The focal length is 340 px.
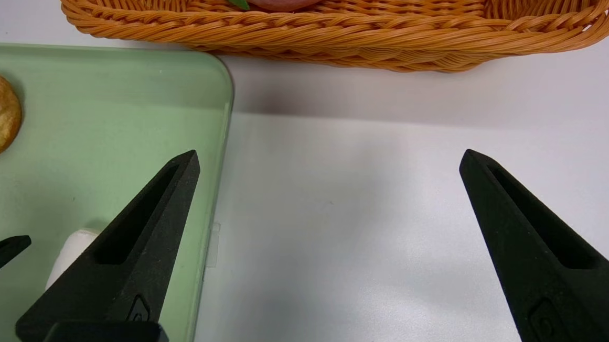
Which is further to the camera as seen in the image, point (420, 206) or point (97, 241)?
point (420, 206)

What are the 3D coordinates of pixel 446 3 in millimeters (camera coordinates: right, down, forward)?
(101, -120, 244)

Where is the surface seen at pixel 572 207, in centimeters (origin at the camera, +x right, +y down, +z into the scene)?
(17.4, 2.4, 22.2)

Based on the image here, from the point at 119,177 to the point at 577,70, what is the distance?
1.121 feet

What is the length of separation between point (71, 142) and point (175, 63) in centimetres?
10.5

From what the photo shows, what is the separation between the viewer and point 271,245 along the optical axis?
0.24 m

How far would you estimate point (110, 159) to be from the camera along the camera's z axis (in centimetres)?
26.1

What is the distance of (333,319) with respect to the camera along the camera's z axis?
0.22m

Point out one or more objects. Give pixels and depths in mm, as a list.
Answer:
- orange basket (328, 32): 167 mm

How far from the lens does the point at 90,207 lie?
0.832ft

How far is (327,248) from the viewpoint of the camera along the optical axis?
232 millimetres

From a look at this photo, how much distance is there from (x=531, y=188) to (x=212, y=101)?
23.4 cm

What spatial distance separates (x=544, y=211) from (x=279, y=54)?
20.8cm

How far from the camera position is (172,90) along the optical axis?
268mm

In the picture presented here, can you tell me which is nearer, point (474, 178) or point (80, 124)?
point (474, 178)

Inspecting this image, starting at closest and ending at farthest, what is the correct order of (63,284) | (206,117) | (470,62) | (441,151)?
(63,284) → (470,62) → (441,151) → (206,117)

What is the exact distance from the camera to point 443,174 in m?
0.23

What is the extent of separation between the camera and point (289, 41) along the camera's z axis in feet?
0.56
